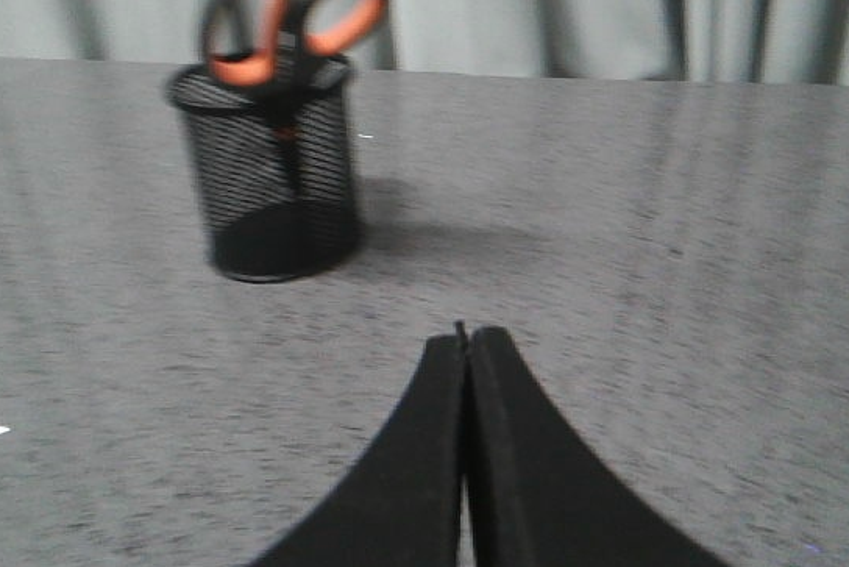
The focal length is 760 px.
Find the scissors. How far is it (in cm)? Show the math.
Position in the image: (286, 57)
Endpoints: (203, 17), (361, 37)
Size in the image = √((361 - 203)² + (37 - 17)²) = 159 px
True size ≈ 6.6 cm
Distance = focal length · true size / size in the image = 760 · 6.6 / 159 = 31.5 cm
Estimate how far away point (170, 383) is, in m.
0.320
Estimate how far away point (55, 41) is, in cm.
73.8
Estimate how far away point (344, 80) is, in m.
0.368
